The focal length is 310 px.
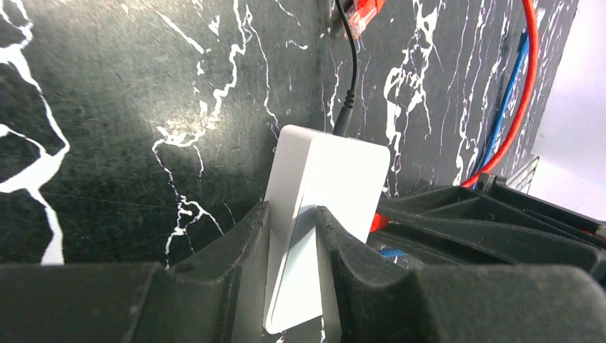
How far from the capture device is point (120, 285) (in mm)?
32

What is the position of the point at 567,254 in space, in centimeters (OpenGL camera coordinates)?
(13.3, -3.9, -15.0)

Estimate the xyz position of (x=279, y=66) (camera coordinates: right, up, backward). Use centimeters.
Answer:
(-0.8, 4.7, -13.6)

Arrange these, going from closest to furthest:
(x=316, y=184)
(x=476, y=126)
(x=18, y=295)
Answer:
(x=18, y=295) < (x=316, y=184) < (x=476, y=126)

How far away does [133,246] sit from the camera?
11.5 cm

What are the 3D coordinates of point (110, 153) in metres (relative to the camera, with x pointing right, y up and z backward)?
(-0.061, 0.007, -0.100)

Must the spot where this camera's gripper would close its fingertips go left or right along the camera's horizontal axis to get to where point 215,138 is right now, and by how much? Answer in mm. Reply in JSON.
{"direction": "left", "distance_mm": 31}

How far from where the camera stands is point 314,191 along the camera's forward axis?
0.14 m

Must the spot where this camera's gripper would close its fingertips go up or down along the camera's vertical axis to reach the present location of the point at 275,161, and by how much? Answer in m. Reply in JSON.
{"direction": "up", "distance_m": 0.024}

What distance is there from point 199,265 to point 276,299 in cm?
8.1

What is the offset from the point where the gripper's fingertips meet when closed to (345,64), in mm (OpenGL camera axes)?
(28, 76, -15)

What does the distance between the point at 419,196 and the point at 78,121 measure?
0.20 m

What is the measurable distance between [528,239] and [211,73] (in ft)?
0.58

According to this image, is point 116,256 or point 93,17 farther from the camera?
point 116,256

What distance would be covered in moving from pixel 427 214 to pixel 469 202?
3.4cm

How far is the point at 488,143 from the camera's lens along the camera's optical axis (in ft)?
1.26

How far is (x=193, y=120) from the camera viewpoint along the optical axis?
11.6 cm

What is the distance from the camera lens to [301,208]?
0.14m

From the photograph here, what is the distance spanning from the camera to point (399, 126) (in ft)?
0.73

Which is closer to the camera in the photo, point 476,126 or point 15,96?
point 15,96

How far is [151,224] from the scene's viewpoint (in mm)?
117

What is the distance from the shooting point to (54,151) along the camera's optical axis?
0.295 feet

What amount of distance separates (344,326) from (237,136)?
91mm

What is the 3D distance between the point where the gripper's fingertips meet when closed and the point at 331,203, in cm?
2.0

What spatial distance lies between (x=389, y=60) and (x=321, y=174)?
0.10 meters

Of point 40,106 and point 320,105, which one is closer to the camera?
point 40,106

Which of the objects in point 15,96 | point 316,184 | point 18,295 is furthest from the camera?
point 316,184
